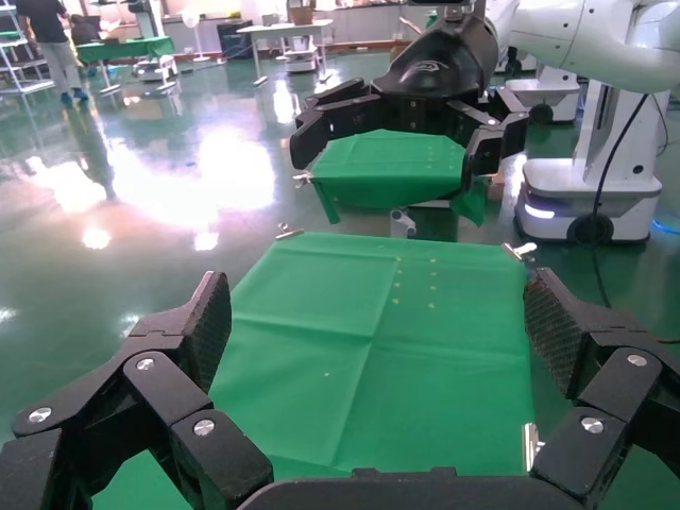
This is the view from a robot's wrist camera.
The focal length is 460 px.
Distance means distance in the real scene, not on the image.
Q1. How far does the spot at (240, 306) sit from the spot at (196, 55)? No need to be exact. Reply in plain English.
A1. That's roughly 510 centimeters.

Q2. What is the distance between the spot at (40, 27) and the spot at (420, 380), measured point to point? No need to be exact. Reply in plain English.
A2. That's roughly 492 centimeters.

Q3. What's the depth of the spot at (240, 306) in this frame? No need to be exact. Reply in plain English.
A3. Somewhere near 90 centimeters.

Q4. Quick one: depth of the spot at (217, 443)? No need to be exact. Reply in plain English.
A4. Roughly 8 centimeters.

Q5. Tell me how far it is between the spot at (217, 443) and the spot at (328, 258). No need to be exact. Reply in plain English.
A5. 97 centimeters or so.

